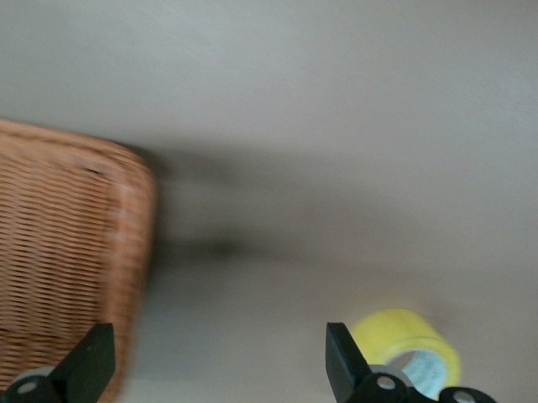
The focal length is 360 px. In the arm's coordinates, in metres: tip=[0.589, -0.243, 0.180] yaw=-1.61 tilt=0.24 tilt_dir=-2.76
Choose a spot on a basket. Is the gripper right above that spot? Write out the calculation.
Basket: pixel (35, 275)
Spot straight below the gripper: (212, 201)
Error right in the image ~ -0.171 m
Error up in the image ~ -0.063 m
Image right, in the arm's axes = (cos(yaw), sin(yaw)) = (cos(-1.61), sin(-1.61)) = (-0.039, -0.999)
Image up, in the arm's axes = (-sin(yaw), cos(yaw)) = (0.999, -0.039)
Move = error right * image right + error up * image up = -0.171 * (-0.039, -0.999) + (-0.063) * (0.999, -0.039) = (-0.056, 0.173) m
New position = tip + move = (0.589, -0.243) + (-0.056, 0.173) = (0.533, -0.070) m
Distance to move = sqrt((-0.056)**2 + 0.173**2) = 0.182 m
Lined up (within 0.02 m)? 0.182 >= 0.02, so no
